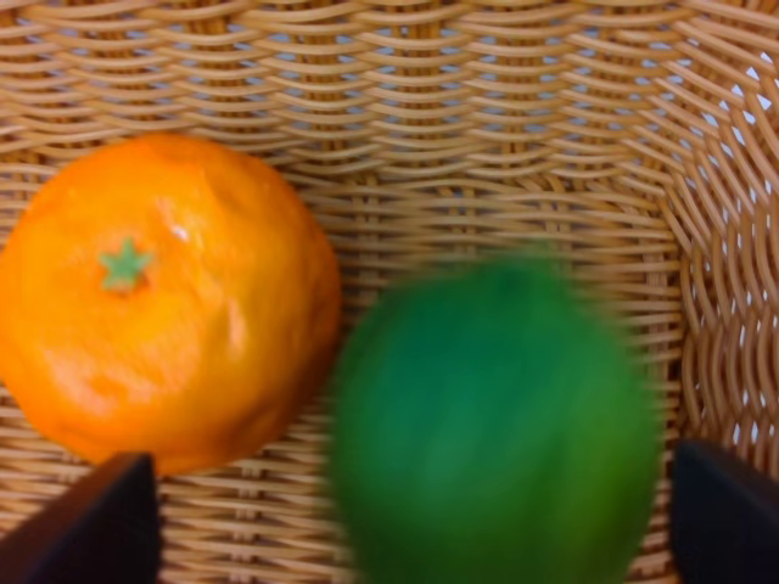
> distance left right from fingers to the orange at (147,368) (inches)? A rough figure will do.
2 inches to the left.
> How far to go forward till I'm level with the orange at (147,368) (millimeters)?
About 31 millimeters, forward only.
